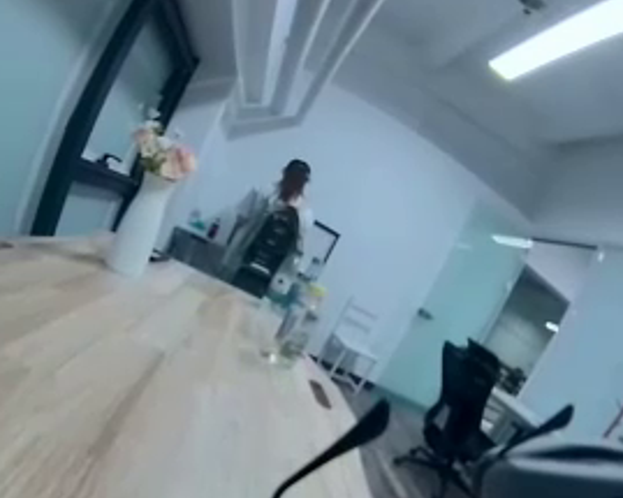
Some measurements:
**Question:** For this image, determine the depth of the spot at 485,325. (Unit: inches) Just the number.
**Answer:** 151.5

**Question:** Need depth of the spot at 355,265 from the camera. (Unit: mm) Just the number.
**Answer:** 3549

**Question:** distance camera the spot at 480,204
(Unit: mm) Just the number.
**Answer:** 3853

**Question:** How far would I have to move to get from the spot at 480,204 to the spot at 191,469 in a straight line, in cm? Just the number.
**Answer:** 416.2

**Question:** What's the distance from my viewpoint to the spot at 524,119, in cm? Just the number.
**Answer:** 379.6

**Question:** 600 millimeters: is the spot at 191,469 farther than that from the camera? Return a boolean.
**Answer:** false

